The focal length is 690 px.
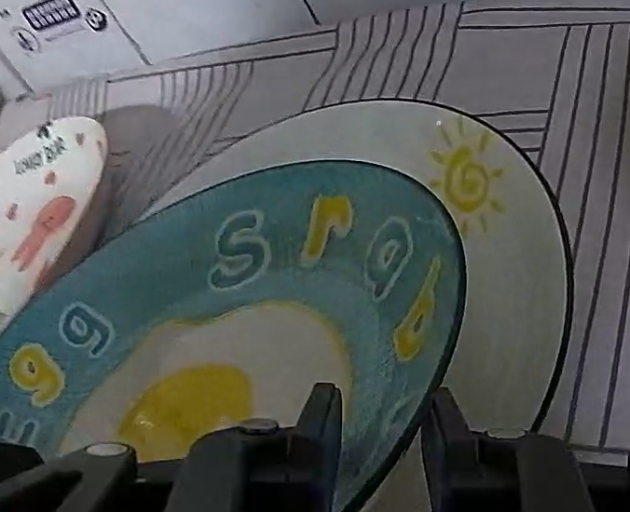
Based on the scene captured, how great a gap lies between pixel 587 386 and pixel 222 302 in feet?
0.415

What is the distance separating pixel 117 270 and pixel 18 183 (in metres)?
0.240

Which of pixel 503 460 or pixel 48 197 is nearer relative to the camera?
pixel 503 460

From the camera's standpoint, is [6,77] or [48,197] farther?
[6,77]

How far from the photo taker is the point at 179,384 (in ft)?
0.774

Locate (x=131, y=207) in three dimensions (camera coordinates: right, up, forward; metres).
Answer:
(-0.103, 0.027, 0.384)

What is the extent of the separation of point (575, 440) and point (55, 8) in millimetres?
478

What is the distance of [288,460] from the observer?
9.8 cm

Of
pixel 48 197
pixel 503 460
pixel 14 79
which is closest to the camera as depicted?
pixel 503 460

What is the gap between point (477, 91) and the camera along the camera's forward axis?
0.980ft

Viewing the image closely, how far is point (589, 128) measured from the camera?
0.256m

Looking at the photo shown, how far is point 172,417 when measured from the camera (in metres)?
0.228

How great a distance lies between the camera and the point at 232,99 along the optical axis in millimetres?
404

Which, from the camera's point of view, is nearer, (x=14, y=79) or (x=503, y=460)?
(x=503, y=460)

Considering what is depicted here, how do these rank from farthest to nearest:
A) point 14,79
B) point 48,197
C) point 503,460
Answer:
point 14,79, point 48,197, point 503,460

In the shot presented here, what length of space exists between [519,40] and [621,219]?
0.123 meters

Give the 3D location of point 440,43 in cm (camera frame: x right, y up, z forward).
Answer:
(6.2, 10.7, 33.7)

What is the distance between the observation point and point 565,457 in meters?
0.087

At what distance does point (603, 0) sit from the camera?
11.95 inches

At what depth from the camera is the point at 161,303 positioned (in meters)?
0.258

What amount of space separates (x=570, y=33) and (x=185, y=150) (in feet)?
0.722

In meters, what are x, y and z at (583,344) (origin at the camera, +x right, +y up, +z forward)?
(0.082, -0.028, 0.203)

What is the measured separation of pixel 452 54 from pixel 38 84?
1.323ft
